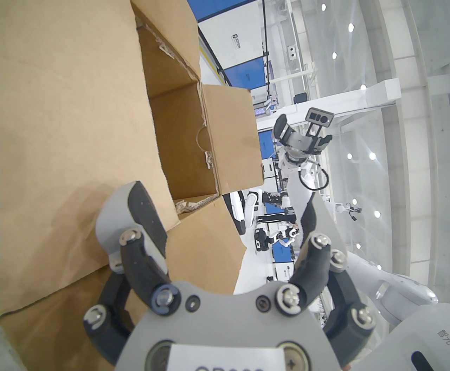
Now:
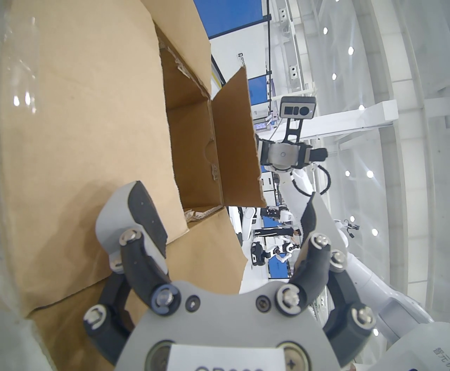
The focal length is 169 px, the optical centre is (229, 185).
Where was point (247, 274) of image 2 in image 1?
[249, 261]
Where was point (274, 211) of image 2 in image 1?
[275, 197]
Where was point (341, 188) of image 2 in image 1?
[343, 171]
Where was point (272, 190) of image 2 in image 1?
[273, 176]
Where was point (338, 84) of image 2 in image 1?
[338, 63]
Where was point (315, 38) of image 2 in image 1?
[313, 15]
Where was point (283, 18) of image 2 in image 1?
out of view
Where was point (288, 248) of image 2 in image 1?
[291, 233]
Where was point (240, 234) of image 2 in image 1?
[243, 221]
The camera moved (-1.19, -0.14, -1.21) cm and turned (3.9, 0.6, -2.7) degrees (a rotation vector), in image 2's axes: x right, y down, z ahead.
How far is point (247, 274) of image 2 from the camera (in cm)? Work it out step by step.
Same point in image 1: (249, 261)
Lens distortion: small
Without the rotation = (249, 261) rotated by (-3.9, -0.6, 2.7) degrees = (244, 276)
Parallax in x = 244 - 247 = -3 px, too small to triangulate
Depth by eye: about 414.3 cm
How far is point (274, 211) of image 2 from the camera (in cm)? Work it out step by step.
Same point in image 1: (275, 197)
Lens distortion: small
Without the rotation = (275, 197) rotated by (-3.9, -0.6, 2.7) degrees = (273, 211)
Parallax in x = 273 - 274 = -1 px, too small to triangulate
Depth by eye: about 230.9 cm
